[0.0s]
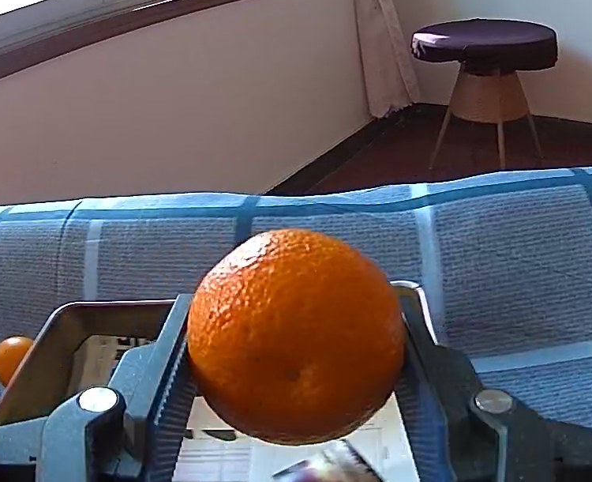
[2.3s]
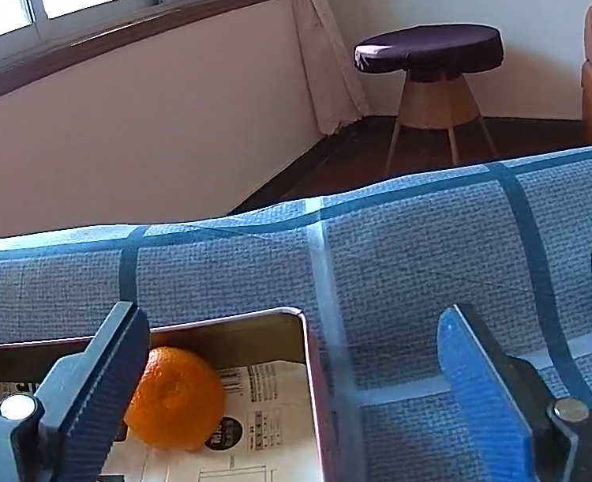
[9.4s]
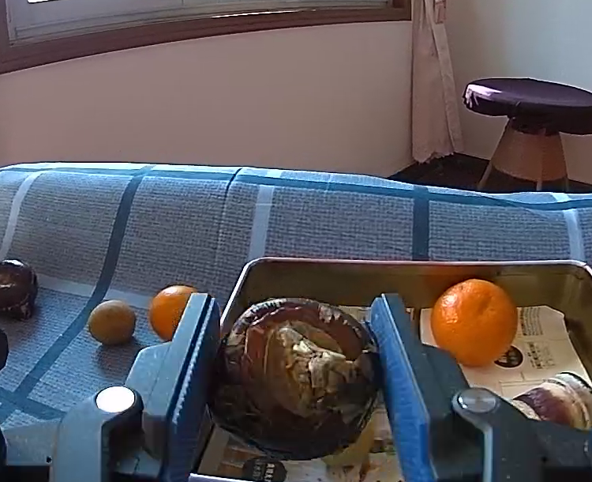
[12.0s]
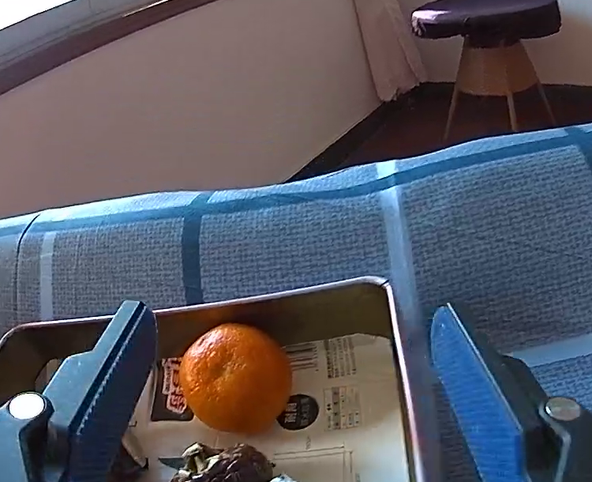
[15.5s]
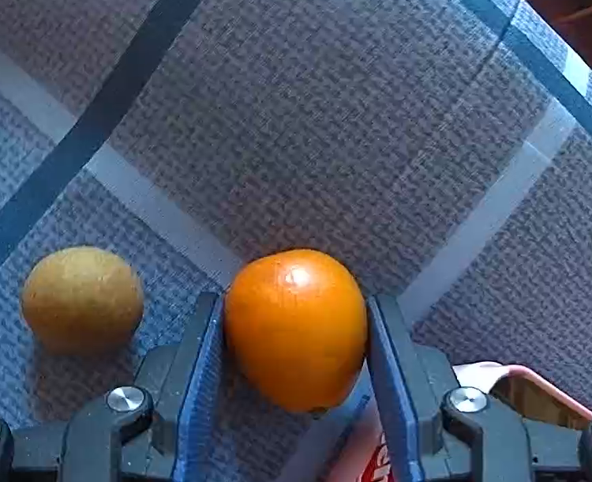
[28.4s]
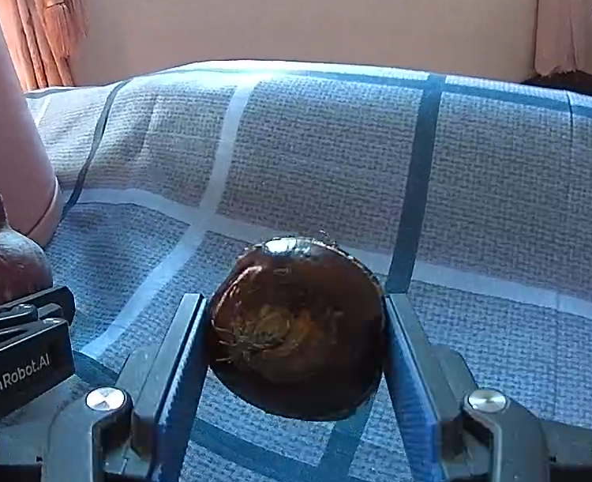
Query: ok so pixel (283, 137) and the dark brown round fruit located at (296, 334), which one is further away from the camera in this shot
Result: Pixel (283, 137)
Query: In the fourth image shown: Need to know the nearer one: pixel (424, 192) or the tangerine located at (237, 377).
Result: The tangerine located at (237, 377)
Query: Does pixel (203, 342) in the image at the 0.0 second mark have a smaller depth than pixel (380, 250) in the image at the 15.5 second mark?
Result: Yes
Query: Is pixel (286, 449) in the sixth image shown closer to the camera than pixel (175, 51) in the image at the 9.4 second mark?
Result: Yes
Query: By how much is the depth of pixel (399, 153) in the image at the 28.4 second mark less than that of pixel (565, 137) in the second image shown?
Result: 171.8 cm
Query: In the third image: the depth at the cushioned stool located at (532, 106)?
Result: 163.8 cm
